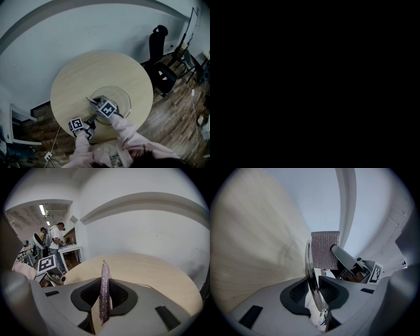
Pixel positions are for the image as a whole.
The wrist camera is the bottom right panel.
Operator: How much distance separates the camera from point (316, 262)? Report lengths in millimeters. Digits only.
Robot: 151
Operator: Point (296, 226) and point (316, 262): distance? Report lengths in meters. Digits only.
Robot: 0.254
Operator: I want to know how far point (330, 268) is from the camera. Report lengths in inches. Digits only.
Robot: 5.9
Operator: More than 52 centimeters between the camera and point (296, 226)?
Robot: No
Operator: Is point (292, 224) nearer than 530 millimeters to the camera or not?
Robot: Yes
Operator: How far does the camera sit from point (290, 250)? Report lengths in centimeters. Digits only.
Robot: 15.6
